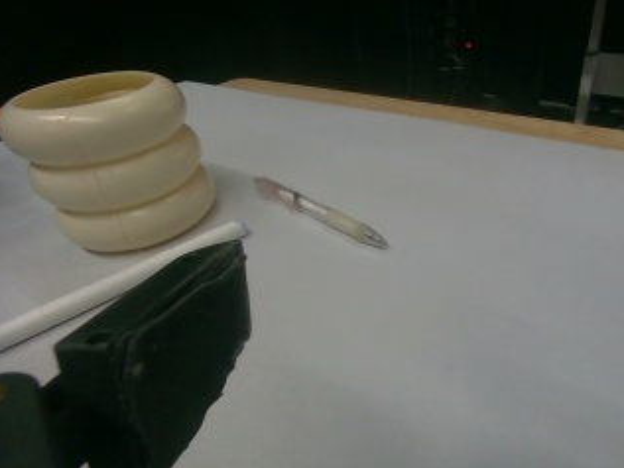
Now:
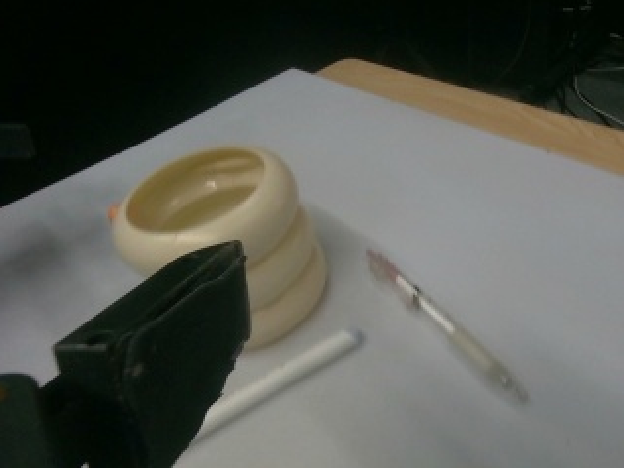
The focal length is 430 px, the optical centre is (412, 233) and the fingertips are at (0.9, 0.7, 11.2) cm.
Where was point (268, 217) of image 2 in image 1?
[150, 116]
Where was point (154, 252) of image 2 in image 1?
[45, 130]
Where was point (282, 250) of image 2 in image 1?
[165, 152]
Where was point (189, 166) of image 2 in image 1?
[82, 88]
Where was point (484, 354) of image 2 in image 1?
[350, 220]
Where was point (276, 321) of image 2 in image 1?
[164, 219]
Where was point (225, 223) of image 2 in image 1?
[111, 108]
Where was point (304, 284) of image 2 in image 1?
[191, 189]
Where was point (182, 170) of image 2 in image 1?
[71, 92]
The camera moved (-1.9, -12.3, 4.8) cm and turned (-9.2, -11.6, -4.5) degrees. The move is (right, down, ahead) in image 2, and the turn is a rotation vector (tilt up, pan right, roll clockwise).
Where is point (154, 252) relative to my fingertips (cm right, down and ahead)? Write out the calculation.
In image 1: (45, 130)
Lens distortion: small
With the camera's turn undone = (45, 130) rotated by (9.2, 11.6, 4.5) degrees = (171, 49)
Disparity in y = 49 - 252 = -203 px
Pixels from centre = 49 - 233 = -184 px
Depth = (focal length * move down - pixels from centre * move ahead) / disparity = (430 * (-12.3) - (-184) * 4.8) / (-203) = (-5289 - (-883.2)) / (-203) = -4405.8 / (-203) = 21.7 cm
Right of the camera: about -13.2 cm
Down from the camera: about 1.0 cm
From the fingertips = (right, down, depth) - fingertips = (-13.2, 1.0, 21.7) - (0.9, 0.7, 11.2) = (-14.1, 0.3, 10.5) cm
Is that point where the fingertips would close? no
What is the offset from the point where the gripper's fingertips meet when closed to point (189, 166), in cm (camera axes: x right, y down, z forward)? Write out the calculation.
In image 1: (82, 88)
Lens distortion: small
With the camera's turn undone = (82, 88) rotated by (9.2, 11.6, 4.5) degrees = (200, 8)
Disparity in y = 8 - 166 = -158 px
Pixels from centre = 8 - 233 = -225 px
Depth = (focal length * move down - pixels from centre * move ahead) / disparity = (430 * (-12.3) - (-225) * 4.8) / (-158) = (-5289 - (-1080)) / (-158) = -4209 / (-158) = 26.6 cm
Right of the camera = (x - centre x) * depth / focal length = (189 - 412) * 26.6 / 430 = -13.8 cm
Down from the camera = (y - centre y) * depth / focal length = (166 - 233) * 26.6 / 430 = -4.1 cm
From the fingertips = (right, down, depth) - fingertips = (-13.8, -4.1, 26.6) - (0.9, 0.7, 11.2) = (-14.7, -4.8, 15.4) cm
Is that point where the fingertips would close? no
